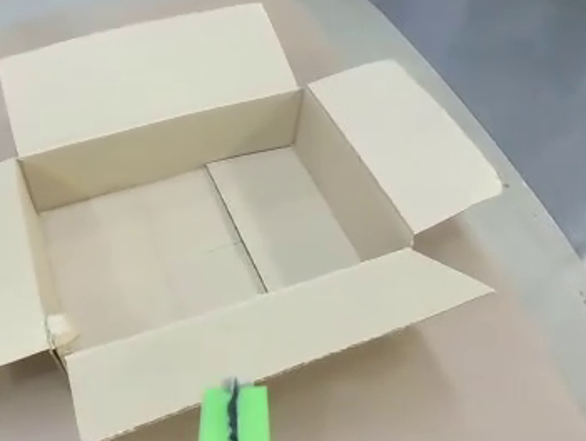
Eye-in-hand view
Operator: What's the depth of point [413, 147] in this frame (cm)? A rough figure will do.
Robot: ~64 centimeters
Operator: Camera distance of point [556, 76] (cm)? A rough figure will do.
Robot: ~267 centimeters
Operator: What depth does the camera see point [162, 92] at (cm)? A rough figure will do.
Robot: ~66 centimeters
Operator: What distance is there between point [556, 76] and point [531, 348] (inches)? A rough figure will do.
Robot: ~95 inches
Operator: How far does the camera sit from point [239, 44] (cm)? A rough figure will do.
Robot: ~70 centimeters
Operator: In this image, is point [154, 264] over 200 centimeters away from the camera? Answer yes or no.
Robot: no
